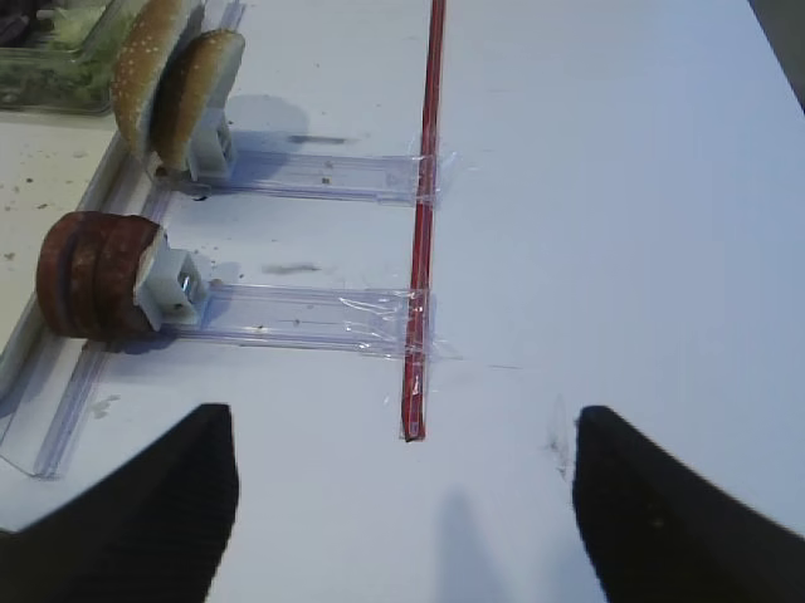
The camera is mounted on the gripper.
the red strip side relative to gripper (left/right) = right
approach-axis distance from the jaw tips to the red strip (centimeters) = 26.2
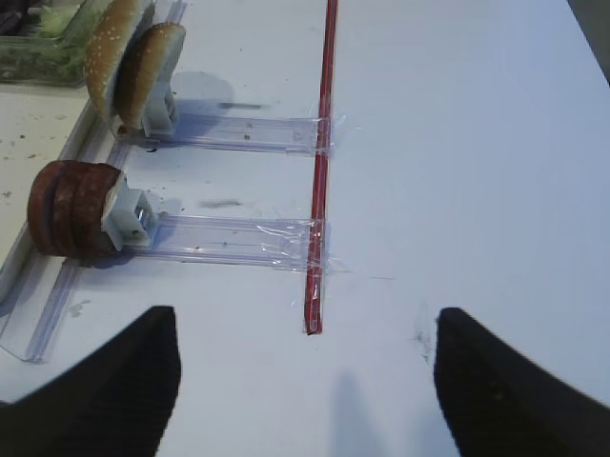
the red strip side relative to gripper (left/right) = right
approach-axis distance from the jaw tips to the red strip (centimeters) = 26.0
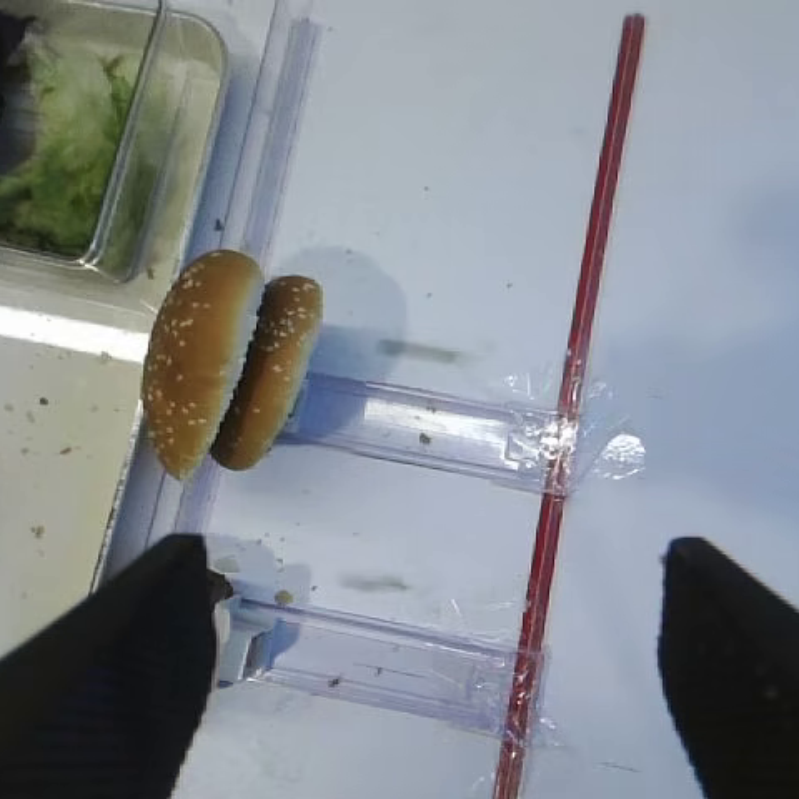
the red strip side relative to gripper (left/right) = right
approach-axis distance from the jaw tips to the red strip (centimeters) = 21.5
